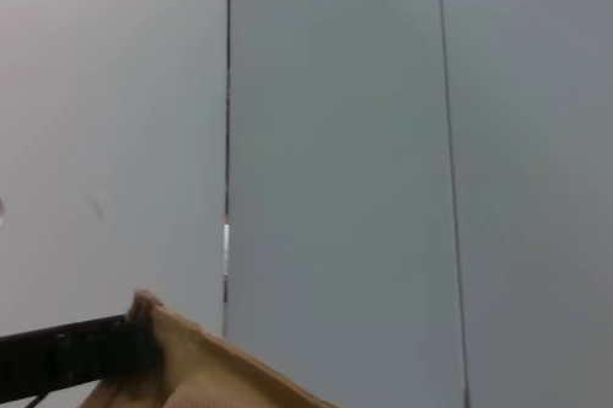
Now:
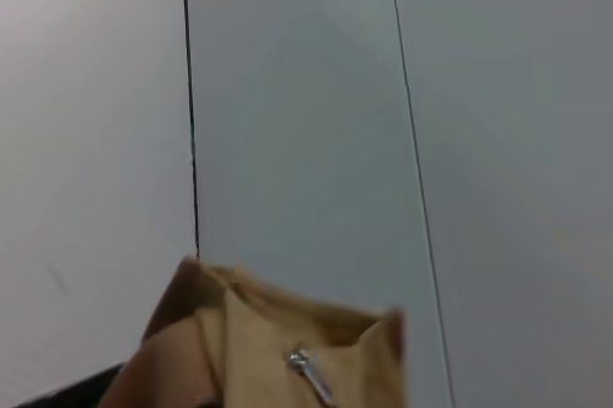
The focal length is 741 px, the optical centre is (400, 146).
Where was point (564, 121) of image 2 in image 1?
[597, 81]
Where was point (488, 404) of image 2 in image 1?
[499, 350]
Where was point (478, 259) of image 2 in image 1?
[500, 212]
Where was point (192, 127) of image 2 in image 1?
[228, 64]
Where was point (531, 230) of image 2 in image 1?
[554, 186]
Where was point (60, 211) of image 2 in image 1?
[99, 137]
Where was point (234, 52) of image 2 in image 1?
out of view
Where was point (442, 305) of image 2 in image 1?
[462, 253]
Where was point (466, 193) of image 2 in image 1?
[493, 146]
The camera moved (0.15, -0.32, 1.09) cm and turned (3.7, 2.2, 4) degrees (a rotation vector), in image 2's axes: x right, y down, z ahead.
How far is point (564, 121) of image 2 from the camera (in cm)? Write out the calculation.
Same point in image 1: (597, 81)
Lens distortion: small
Corrected for the turn = (597, 81) rotated by (-3.7, -2.2, -4) degrees = (563, 117)
Disparity in y = 117 − 121 = -4 px, too small to triangulate
Depth by eye ≈ 57.4 cm
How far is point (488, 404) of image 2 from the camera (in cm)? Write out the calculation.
Same point in image 1: (499, 350)
Lens distortion: small
Corrected for the turn = (499, 350) rotated by (-3.7, -2.2, -4) degrees = (488, 395)
Disparity in y = 395 − 404 = -9 px, too small to triangulate
Depth by eye ≈ 58.6 cm
